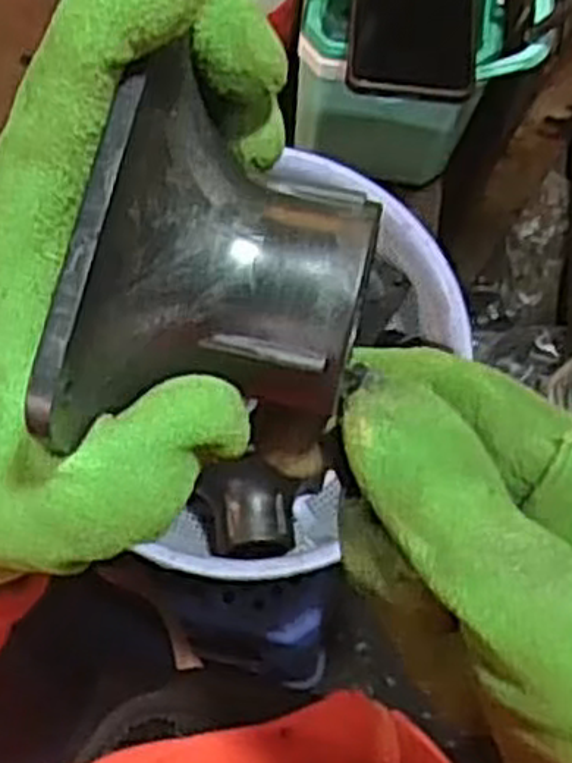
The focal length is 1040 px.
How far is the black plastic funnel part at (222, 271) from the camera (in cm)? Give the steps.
Edges: (182, 40), (64, 453)
True size ≈ 8.4 cm
Apparent size = √((182 - 64)² + (453 - 40)²) = 430 px
Distance = focal length × true size / apparent size = 1040 × 8.4 / 430 = 20.3 cm
